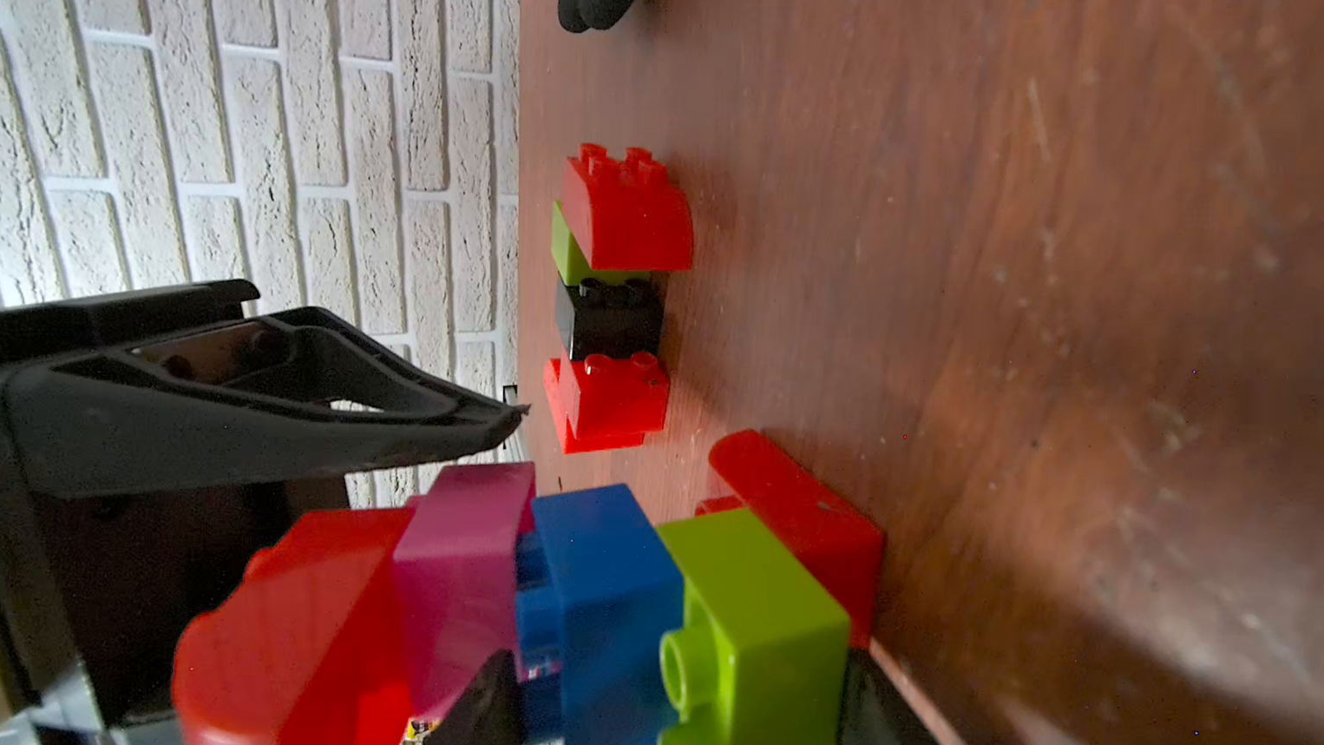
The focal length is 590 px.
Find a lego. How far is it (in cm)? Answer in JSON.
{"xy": [756, 652], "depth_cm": 7.7}
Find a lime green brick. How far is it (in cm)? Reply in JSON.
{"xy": [566, 250], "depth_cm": 20.0}
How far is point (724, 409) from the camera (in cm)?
15.6
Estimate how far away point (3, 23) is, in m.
0.45
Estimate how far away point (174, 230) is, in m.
0.53
